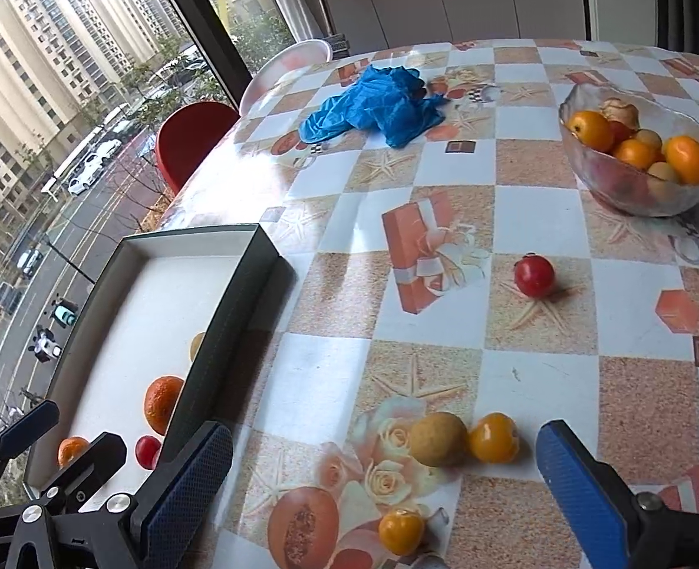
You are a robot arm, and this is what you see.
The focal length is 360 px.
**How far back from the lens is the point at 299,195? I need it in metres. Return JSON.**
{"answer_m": 0.322}

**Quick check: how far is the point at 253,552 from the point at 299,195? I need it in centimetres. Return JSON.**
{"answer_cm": 28.1}

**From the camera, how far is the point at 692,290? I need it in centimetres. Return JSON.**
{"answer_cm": 14.3}

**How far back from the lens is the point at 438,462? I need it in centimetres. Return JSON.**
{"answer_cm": 13.9}

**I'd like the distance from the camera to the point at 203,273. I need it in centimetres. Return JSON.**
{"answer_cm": 30.1}

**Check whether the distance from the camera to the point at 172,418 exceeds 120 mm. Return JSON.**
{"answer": true}

